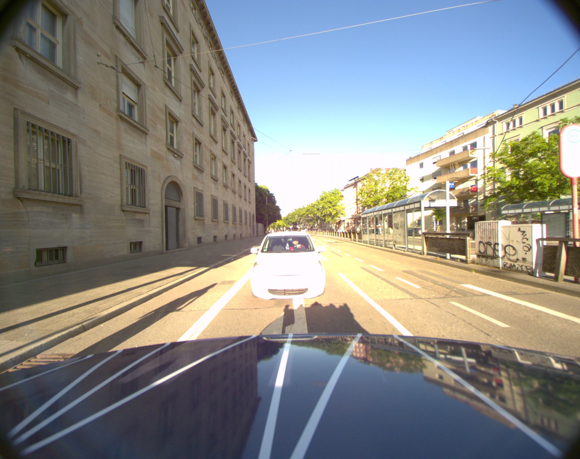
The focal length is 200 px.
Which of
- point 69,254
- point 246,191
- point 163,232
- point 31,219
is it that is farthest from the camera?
point 246,191

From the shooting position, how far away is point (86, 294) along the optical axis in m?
5.15

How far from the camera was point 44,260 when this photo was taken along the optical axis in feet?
20.5

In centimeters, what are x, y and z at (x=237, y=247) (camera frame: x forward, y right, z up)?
(1769, -471, -139)

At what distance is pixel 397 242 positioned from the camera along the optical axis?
11.7 meters

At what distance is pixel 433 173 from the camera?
3715cm

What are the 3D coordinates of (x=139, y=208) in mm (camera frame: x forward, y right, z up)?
(10120, -7553, 1155)

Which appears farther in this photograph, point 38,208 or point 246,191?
point 246,191

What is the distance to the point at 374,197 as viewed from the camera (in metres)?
40.8

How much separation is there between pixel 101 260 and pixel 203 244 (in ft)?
29.5

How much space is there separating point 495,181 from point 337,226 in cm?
5337

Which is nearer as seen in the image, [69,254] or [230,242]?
[69,254]

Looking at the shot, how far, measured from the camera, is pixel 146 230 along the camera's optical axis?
1039 cm

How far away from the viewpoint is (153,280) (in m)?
6.68

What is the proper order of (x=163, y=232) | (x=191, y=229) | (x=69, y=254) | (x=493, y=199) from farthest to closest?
(x=493, y=199), (x=191, y=229), (x=163, y=232), (x=69, y=254)

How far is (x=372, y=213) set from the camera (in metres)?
15.2

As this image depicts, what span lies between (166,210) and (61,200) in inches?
232

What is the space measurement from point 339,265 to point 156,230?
9.88 meters

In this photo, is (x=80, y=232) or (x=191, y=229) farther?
(x=191, y=229)

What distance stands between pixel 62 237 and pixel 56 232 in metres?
0.24

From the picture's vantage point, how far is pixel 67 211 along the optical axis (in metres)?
6.78

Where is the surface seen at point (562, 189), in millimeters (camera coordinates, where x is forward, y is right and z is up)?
(17951, 23918, 3683)

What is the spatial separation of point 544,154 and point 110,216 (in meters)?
34.1
